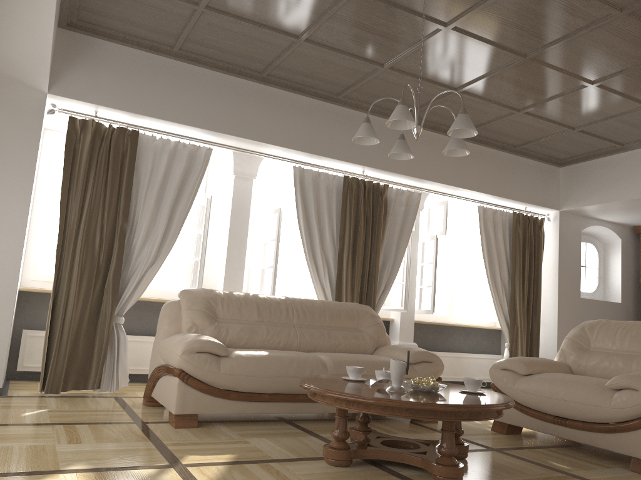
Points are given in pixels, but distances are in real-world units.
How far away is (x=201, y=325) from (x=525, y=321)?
13.6 feet

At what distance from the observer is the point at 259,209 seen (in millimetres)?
6099

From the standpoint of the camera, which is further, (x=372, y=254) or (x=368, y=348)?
(x=372, y=254)

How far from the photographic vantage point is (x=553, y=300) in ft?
22.5

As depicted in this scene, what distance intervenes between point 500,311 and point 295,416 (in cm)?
340

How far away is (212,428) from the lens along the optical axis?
3481mm

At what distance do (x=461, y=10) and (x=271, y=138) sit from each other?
2.07 m

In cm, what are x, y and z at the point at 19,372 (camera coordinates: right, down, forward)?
(-262, 116, 484)

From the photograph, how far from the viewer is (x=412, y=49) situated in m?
4.36

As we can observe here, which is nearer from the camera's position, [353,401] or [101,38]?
[353,401]

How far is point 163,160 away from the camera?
4.87m

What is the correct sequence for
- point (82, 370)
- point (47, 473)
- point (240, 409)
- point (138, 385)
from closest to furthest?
point (47, 473)
point (240, 409)
point (82, 370)
point (138, 385)

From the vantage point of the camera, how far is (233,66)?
194 inches

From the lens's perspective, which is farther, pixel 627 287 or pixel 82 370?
pixel 627 287

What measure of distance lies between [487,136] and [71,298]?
4.57 meters

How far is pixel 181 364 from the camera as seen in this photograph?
11.2 feet

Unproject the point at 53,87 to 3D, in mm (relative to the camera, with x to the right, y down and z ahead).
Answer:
(-2089, -1193, 4343)

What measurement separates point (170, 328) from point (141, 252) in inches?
38.7

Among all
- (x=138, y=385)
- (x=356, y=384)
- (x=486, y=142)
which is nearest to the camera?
(x=356, y=384)

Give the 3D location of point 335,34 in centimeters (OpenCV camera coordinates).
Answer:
(11, -158, 426)

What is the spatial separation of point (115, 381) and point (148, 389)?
60cm

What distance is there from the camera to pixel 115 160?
4.61m

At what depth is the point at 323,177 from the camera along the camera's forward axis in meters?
5.60
